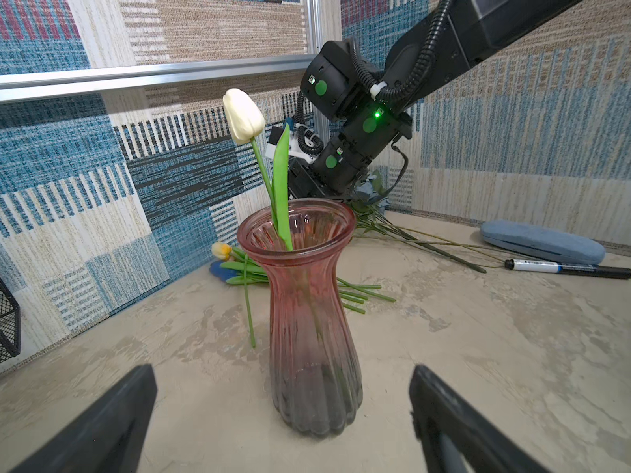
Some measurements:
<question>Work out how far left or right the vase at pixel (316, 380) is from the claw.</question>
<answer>3.6 cm to the right</answer>
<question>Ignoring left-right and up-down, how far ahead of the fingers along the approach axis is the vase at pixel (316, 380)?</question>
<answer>approximately 10.1 cm</answer>
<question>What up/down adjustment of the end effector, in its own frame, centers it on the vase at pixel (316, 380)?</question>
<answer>14.3 cm down</answer>
